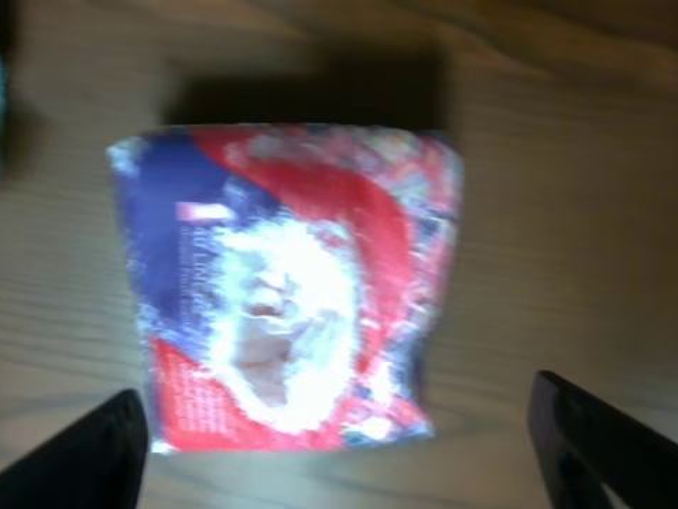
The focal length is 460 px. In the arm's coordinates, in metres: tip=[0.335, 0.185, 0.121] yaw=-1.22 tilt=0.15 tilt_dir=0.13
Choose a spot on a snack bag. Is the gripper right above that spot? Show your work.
Snack bag: at (290, 225)
Where the gripper would land: (319, 297)
Offset right in the picture ≈ -0.010 m
Offset up in the picture ≈ 0.026 m
Picture right, in the arm's axes = (cos(yaw), sin(yaw)) = (cos(-1.22), sin(-1.22)) = (0.344, -0.939)
Picture up, in the arm's axes = (-sin(yaw), cos(yaw)) = (0.939, 0.344)
Move = offset right · picture right + offset up · picture up = -0.010 · (0.344, -0.939) + 0.026 · (0.939, 0.344) = (0.021, 0.018) m
Goal = tip + move = (0.335, 0.185) + (0.021, 0.018) = (0.356, 0.203) m
Distance to move = √(0.021² + 0.018²) = 0.028 m
Lined up (within 0.02 m)? 0.028 ≥ 0.02, so no
